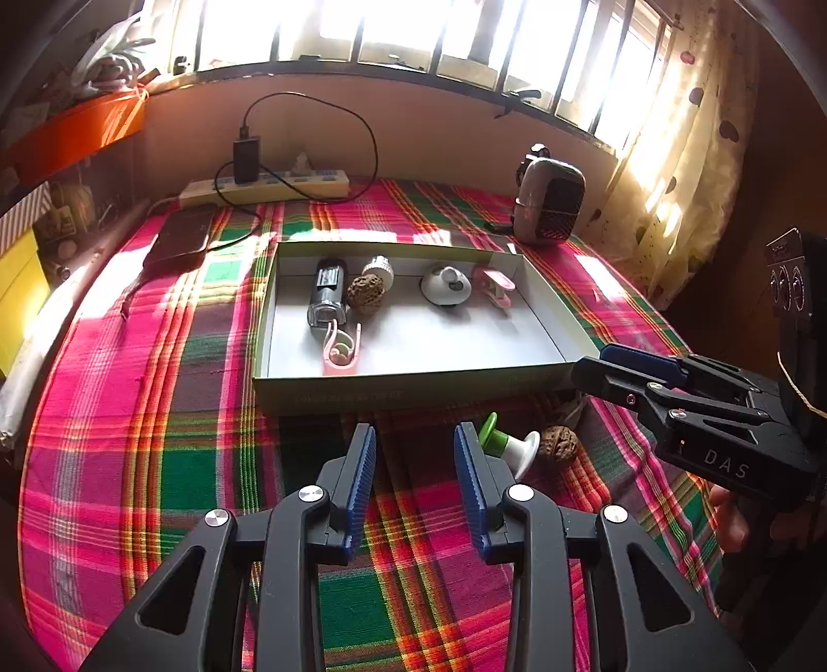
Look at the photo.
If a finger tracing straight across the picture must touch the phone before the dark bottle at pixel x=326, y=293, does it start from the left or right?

left

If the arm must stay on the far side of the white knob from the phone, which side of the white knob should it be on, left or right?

right

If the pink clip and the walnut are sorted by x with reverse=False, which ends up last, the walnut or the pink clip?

the pink clip

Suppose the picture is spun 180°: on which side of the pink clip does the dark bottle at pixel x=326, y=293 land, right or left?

right

